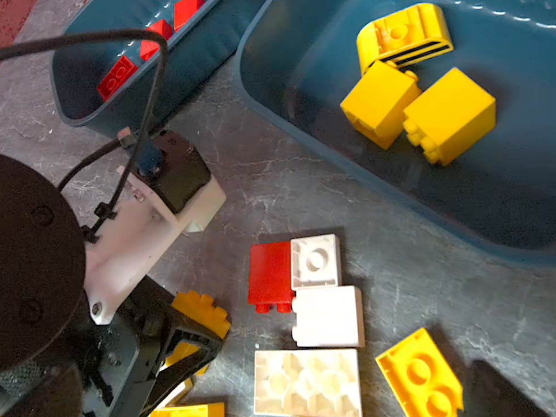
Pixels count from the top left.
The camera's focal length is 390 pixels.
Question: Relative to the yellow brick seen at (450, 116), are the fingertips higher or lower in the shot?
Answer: lower

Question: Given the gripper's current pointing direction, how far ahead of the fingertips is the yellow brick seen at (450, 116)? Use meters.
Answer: 0.149

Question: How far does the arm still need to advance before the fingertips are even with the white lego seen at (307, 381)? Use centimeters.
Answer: 8.4

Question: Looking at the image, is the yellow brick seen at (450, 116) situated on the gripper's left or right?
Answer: right

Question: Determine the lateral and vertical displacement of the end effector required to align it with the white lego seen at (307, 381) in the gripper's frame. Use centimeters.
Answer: right 2.7, then down 11.5

